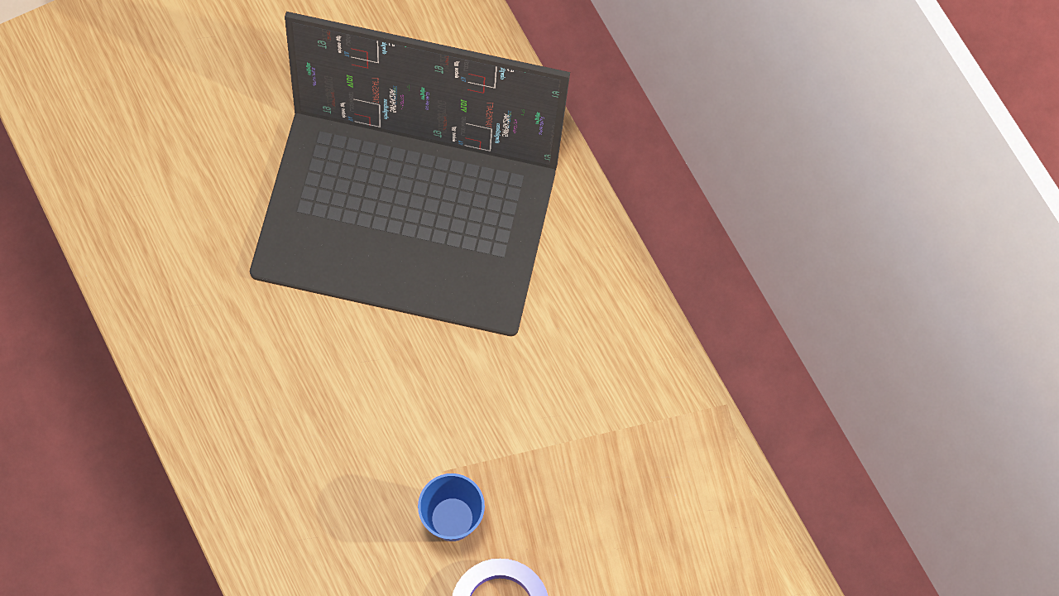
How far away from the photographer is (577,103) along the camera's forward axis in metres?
3.069

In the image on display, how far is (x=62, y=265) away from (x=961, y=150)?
5.152 feet

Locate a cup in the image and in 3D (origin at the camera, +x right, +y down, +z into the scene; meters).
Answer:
[451,507], at (-0.092, 0.247, 2.127)

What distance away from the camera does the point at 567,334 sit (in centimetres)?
220.0

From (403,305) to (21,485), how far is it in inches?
37.80

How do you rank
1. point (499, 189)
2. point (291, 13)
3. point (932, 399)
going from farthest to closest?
point (932, 399) → point (499, 189) → point (291, 13)

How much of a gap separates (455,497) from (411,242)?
0.324 meters

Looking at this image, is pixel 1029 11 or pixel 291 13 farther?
pixel 1029 11

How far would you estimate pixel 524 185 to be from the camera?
224.7 centimetres

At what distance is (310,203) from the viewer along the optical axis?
2231 mm

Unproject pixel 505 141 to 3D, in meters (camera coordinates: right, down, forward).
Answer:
(-0.030, -0.193, 2.222)

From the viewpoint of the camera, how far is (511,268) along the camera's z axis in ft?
7.258

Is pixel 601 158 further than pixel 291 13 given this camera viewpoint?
Yes

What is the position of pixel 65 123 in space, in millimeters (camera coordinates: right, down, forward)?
(-585, -220, 2270)

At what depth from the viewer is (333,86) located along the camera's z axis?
7.202ft

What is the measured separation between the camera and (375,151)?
225.6cm

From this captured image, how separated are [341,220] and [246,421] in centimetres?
27.5

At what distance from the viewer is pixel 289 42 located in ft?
6.995
